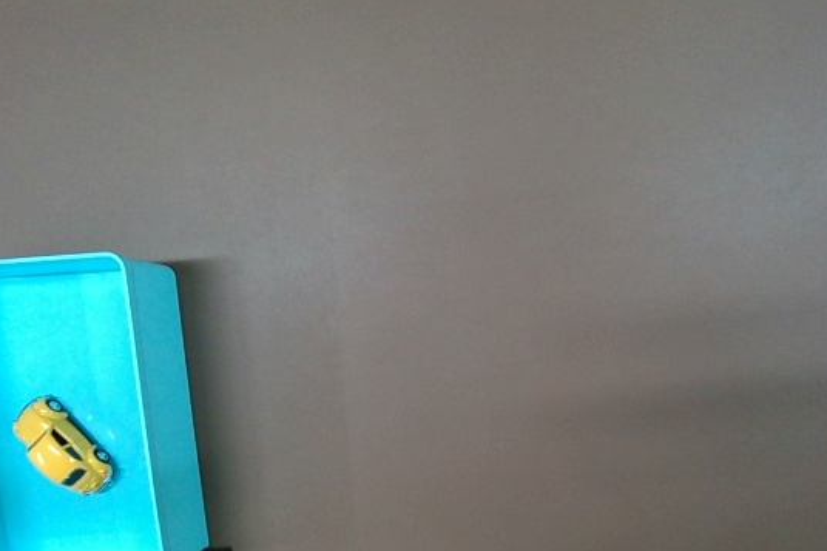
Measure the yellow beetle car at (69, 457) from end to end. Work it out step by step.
True size ≈ 11.2 cm
Opposite edges: (23, 408), (100, 490)
Size in the image = √((100 - 23)² + (490 - 408)²) = 112 px
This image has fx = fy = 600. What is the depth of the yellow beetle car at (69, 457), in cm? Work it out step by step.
Depth = focal length · true size / size in the image = 600 · 11.2 / 112 = 60.0 cm
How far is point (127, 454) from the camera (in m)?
0.618
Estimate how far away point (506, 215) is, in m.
0.563
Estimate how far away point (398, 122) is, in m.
0.556
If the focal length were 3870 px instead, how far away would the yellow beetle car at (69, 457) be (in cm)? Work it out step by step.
Depth = focal length · true size / size in the image = 3870 · 11.2 / 112 = 387.0 cm
